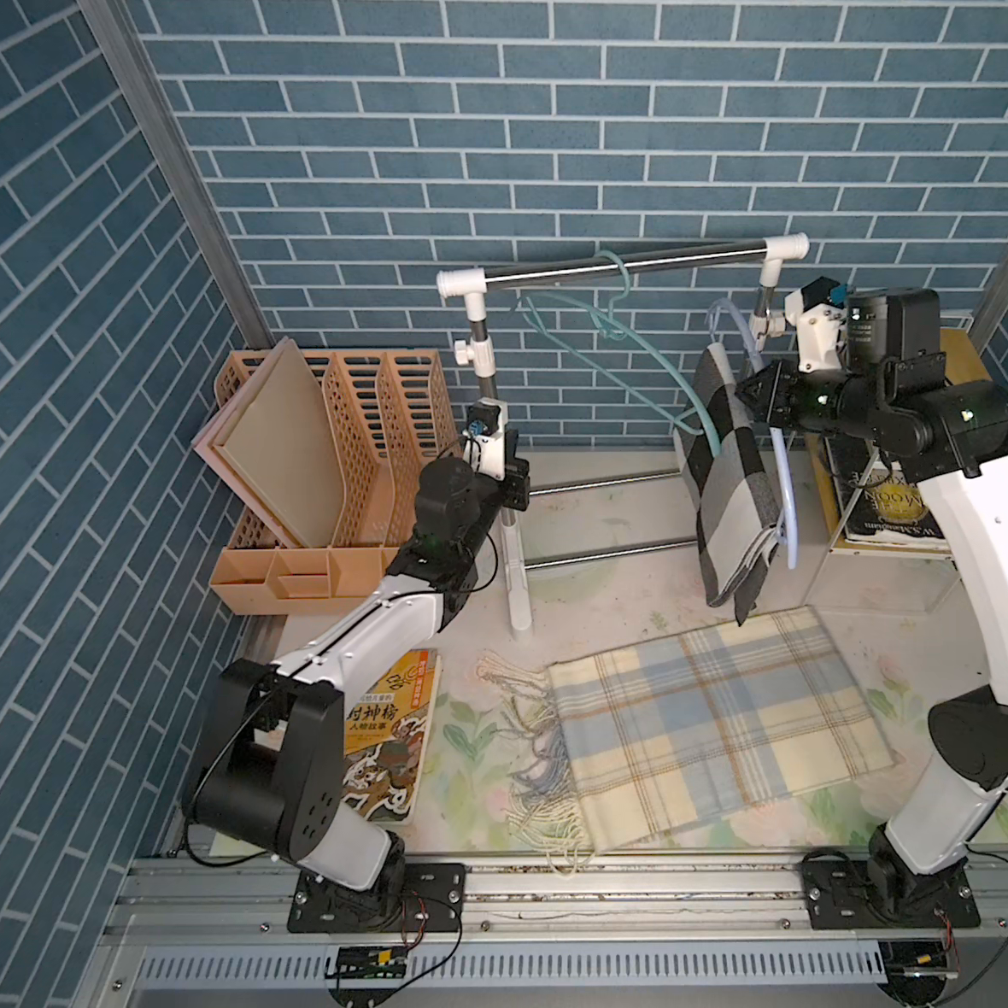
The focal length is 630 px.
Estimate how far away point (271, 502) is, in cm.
89.5
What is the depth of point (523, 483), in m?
0.75
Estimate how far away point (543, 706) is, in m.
0.91
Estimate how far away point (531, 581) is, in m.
1.03
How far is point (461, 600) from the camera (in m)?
0.67
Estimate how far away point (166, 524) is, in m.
0.83
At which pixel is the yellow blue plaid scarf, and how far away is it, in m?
(687, 728), 0.879 m
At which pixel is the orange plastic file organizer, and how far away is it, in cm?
(370, 439), 113.0 cm
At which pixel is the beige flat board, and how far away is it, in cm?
(288, 455), 96.9 cm
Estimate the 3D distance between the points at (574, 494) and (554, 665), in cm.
33.7
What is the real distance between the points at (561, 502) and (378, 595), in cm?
58.1
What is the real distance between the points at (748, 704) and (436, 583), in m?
0.51
